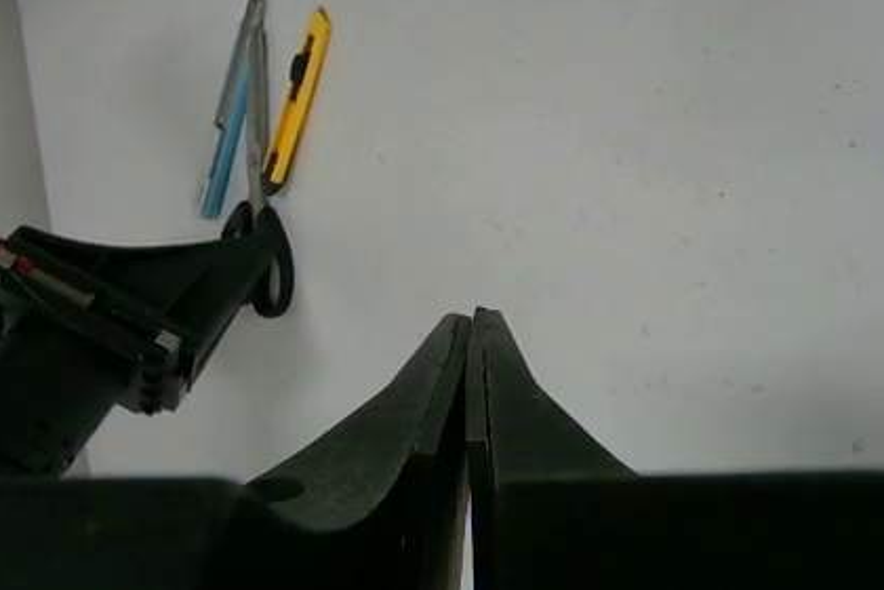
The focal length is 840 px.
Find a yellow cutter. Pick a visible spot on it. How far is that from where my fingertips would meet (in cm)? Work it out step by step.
Where the fingertips would meet: pixel (473, 328), depth ~ 14.9 cm
Yellow cutter: pixel (304, 72), depth ~ 41.6 cm
Ahead = object depth - fingertip depth = 41.6 - 14.9 = 26.7 cm
Right of the fingertips ~ -9.4 cm
Down from the fingertips ~ -9.3 cm
Total distance = sqrt(ahead**2 + right**2 + down**2) = sqrt(26.7**2 + (-9.4)**2 + (-9.3)**2) = 29.8 cm
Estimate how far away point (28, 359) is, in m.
0.348
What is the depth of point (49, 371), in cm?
35.0
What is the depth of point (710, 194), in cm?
27.6
